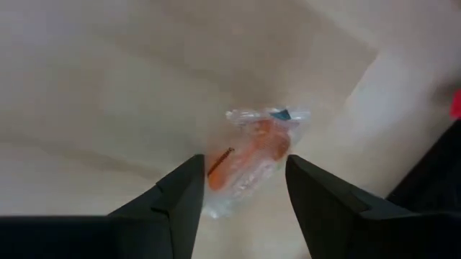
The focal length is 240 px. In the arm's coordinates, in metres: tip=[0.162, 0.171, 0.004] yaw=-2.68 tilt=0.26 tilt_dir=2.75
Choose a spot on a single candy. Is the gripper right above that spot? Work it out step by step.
Single candy: at (250, 156)
Spot straight below the gripper: (245, 153)
Offset right in the picture: about 0.002 m
Offset up in the picture: about -0.002 m
Picture right, in the arm's axes = (cos(yaw), sin(yaw)) = (cos(-2.68), sin(-2.68)) = (-0.895, -0.445)
Picture up, in the arm's axes = (-sin(yaw), cos(yaw)) = (0.445, -0.895)
Move = offset right * picture right + offset up * picture up = 0.002 * (-0.895, -0.445) + (-0.002) * (0.445, -0.895) = (-0.003, 0.001) m
Target = tip + move = (0.162, 0.171) + (-0.003, 0.001) = (0.159, 0.172) m
Distance to move = sqrt((-0.003)^2 + 0.001^2) = 0.003 m
Lined up (within 0.02 m)? 0.003 < 0.02, so yes
